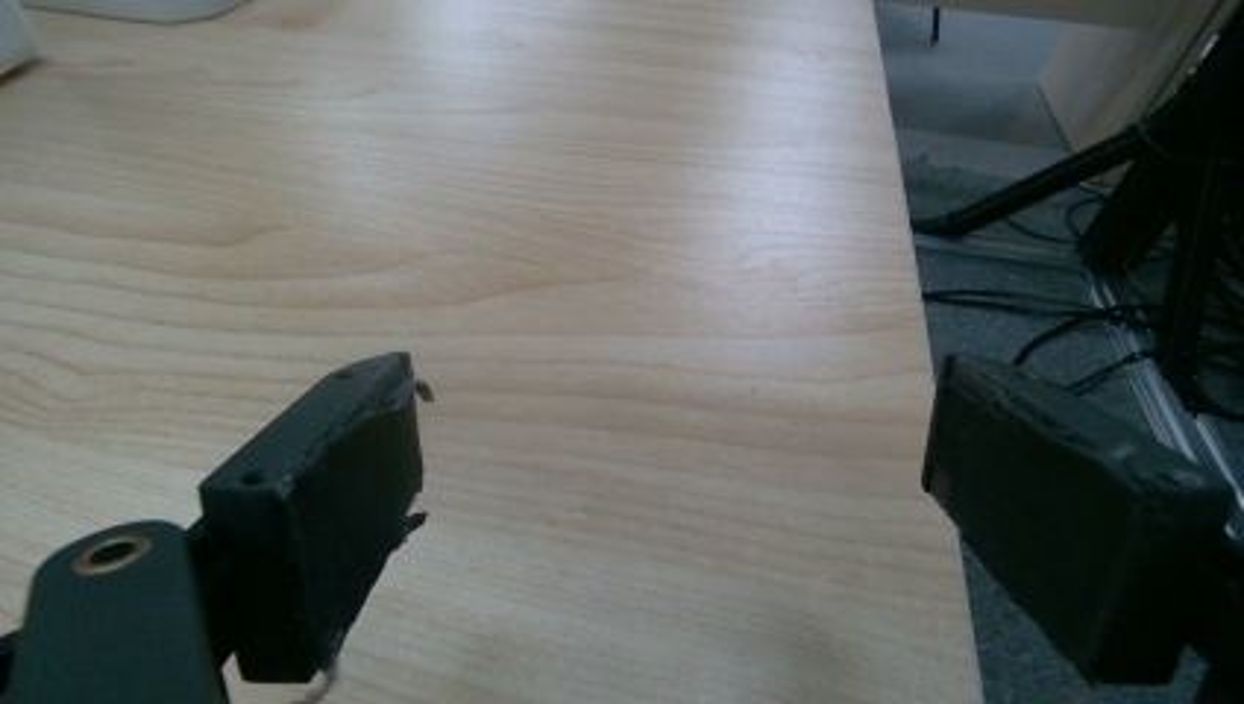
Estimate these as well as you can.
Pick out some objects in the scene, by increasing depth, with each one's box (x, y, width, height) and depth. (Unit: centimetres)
- black tripod: [912, 9, 332, 405], 97.8 cm
- black cable: [1197, 343, 47, 30], 103.3 cm
- black cable: [924, 287, 235, 30], 115.3 cm

